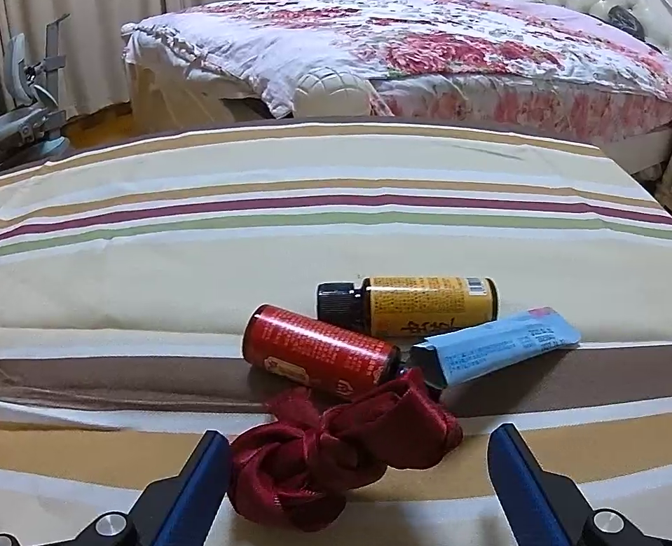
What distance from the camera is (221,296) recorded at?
0.640ft

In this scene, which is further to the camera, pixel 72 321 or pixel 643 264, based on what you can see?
pixel 643 264

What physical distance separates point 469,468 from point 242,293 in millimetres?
124

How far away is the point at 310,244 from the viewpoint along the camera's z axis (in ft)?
0.73

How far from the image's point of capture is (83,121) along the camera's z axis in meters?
2.31

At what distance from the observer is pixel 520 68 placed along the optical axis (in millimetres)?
690

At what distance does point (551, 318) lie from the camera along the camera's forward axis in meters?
0.17

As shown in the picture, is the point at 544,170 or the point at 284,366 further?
the point at 544,170

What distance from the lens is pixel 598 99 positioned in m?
0.84

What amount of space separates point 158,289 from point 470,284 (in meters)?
0.14

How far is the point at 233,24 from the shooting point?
82.9 centimetres

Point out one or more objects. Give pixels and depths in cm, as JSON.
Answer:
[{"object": "blue tube", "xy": [493, 344], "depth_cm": 14.0}, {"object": "yellow bottle", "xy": [413, 302], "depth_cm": 16.2}, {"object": "striped cloth", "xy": [73, 291], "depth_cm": 20.0}, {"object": "red ribbon", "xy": [346, 453], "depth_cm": 10.3}, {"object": "red can", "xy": [318, 351], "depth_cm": 14.3}]

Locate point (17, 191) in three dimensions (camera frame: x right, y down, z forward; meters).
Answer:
(-0.289, -0.084, 0.308)

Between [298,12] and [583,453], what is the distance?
1.21 metres

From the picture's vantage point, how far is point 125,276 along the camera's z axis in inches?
8.19

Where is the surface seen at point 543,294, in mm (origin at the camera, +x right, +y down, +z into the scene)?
(102, 8, 194)

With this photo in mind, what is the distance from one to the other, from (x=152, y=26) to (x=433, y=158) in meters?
1.45

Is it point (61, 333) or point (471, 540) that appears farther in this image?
point (61, 333)
